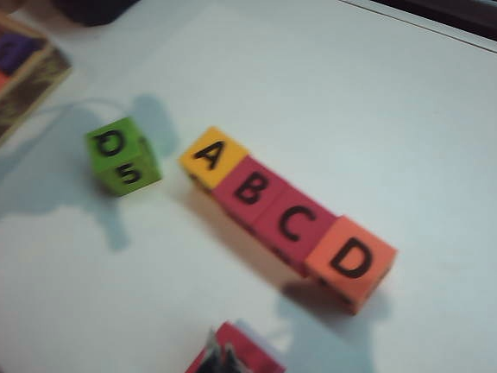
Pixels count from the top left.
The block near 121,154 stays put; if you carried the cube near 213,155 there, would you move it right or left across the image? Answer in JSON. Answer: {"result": "left"}
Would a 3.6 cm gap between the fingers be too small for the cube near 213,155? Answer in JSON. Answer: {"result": true}
